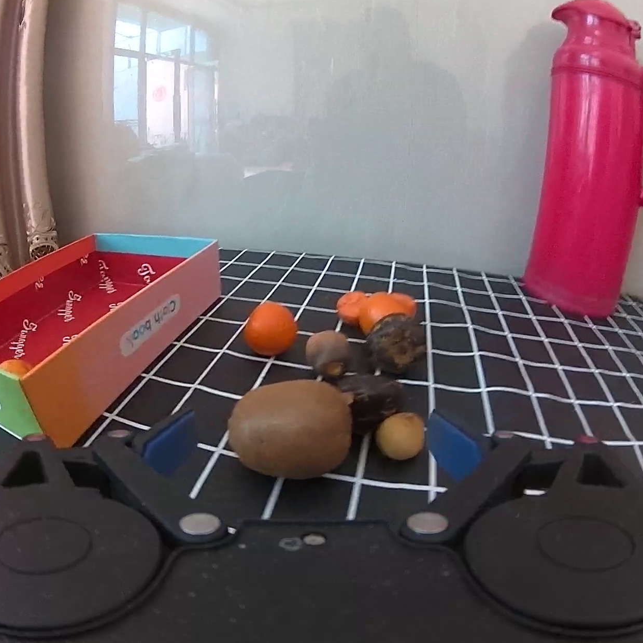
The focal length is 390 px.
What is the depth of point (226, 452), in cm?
20.2
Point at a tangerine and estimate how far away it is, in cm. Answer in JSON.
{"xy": [270, 330], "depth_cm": 27.4}
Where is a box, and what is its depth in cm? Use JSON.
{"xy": [100, 321], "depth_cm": 20.6}
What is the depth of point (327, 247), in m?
0.538
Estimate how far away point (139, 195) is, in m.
0.563
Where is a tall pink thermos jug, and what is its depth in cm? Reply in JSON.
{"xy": [596, 193], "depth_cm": 32.2}
